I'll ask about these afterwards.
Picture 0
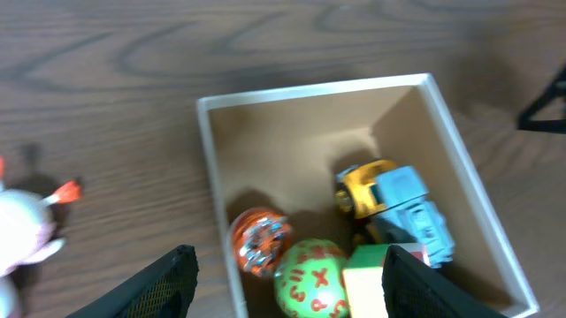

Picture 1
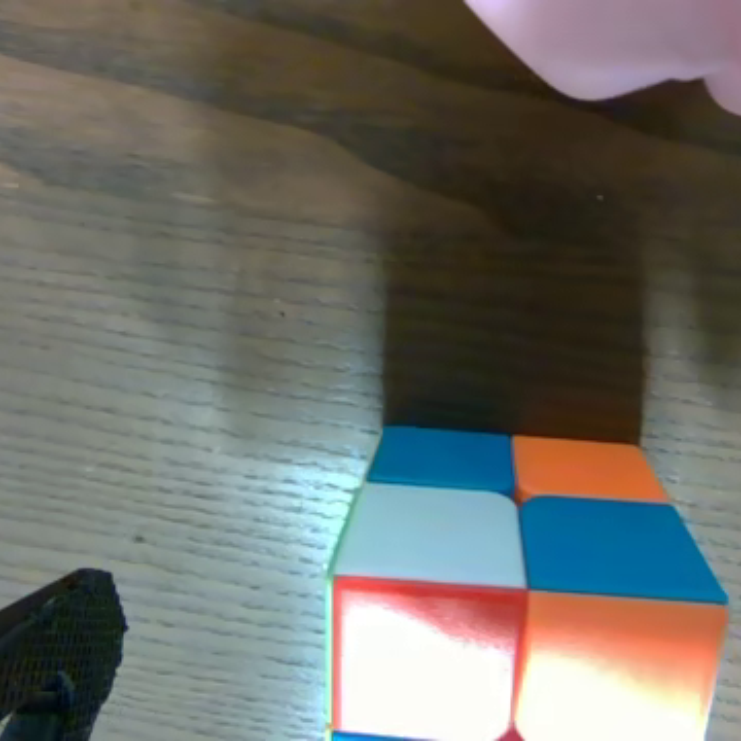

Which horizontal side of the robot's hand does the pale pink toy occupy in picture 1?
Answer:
right
